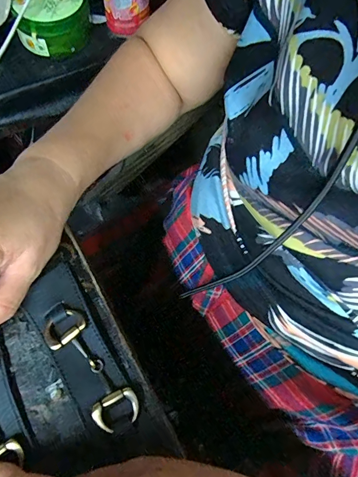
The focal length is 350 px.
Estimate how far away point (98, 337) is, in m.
0.203
